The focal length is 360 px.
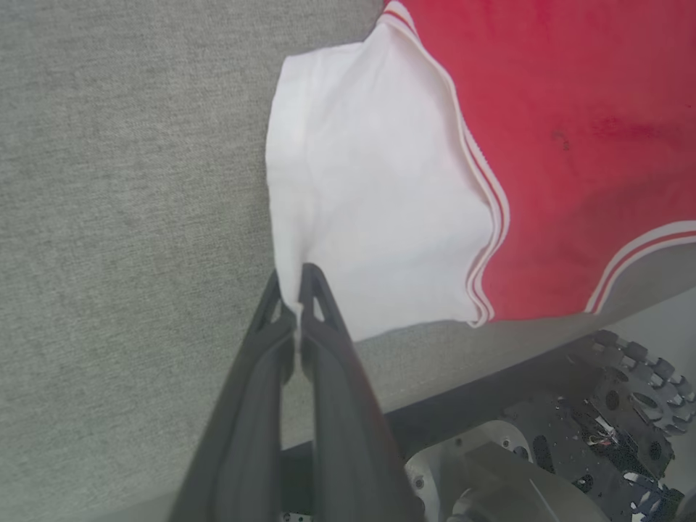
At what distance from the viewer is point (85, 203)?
13.4cm

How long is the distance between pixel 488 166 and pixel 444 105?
38mm

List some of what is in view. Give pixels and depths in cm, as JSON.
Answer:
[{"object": "white sleeve", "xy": [372, 202], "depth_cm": 16.4}]

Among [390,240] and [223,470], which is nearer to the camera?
[223,470]

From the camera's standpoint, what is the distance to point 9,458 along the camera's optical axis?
0.129m

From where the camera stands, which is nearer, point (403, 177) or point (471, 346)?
point (403, 177)

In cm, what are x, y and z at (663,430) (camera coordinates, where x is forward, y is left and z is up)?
(52.8, -45.0, -24.2)

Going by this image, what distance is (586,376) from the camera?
19.93 inches

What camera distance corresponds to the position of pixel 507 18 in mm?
193

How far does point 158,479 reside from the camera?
0.499 feet

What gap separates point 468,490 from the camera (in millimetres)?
390

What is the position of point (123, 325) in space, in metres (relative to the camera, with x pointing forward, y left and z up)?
(0.141, 0.094, -0.028)

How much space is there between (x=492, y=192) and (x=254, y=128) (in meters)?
0.122

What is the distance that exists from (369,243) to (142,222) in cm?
9.9

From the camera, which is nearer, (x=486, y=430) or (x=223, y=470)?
(x=223, y=470)

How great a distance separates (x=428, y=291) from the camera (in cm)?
18.1

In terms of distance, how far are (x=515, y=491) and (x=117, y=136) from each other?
41.7cm

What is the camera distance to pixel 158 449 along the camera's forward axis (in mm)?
151
